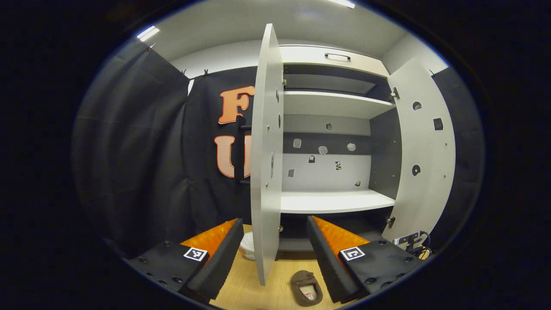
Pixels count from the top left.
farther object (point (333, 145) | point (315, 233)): Point (333, 145).
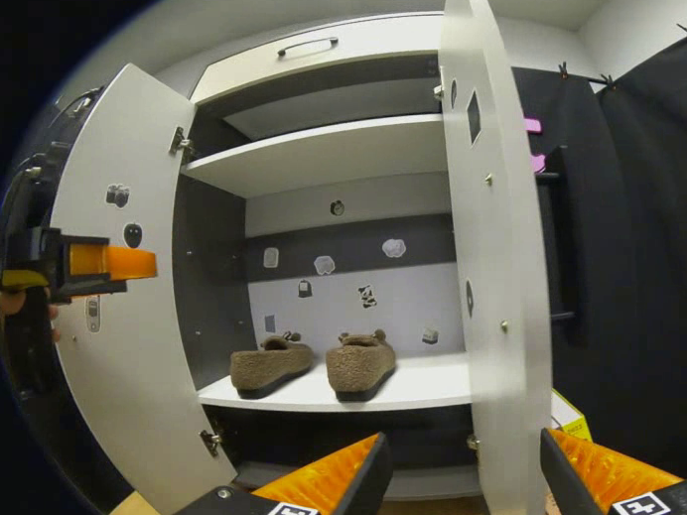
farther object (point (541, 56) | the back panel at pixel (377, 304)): Point (541, 56).
